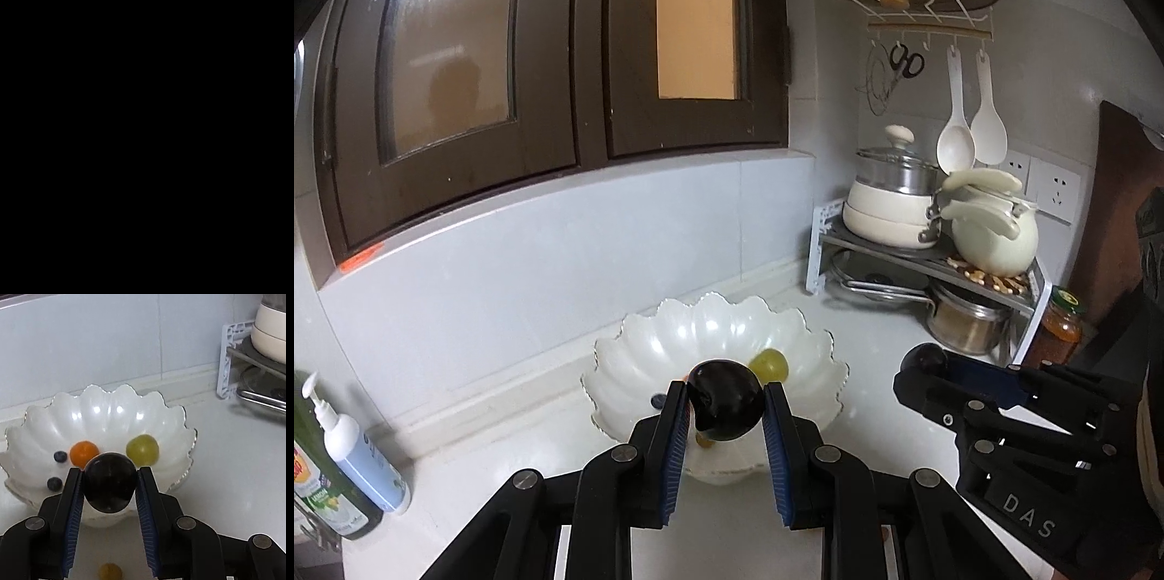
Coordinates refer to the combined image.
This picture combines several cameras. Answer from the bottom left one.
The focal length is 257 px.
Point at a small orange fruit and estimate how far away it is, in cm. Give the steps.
Position in the image: (84, 453)
Endpoints: (71, 462), (93, 443)
Span in the image = √((93 − 71)² + (462 − 443)²) = 29 px
Real span ≈ 4.3 cm
Depth = focal length × real span / span in the image = 257 × 4.3 / 29 = 38.1 cm
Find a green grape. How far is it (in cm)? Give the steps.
Position in the image: (141, 449)
Endpoints: (133, 438), (155, 463)
Span in the image = √((155 − 133)² + (463 − 438)²) = 33 px
Real span ≈ 4.8 cm
Depth = focal length × real span / span in the image = 257 × 4.8 / 33 = 37.4 cm
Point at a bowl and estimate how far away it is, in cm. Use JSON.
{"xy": [38, 435], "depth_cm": 42.5}
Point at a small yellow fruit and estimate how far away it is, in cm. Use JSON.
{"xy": [110, 574], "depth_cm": 22.7}
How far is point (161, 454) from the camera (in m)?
0.375
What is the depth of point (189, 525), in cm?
7.1
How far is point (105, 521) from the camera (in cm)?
25.1
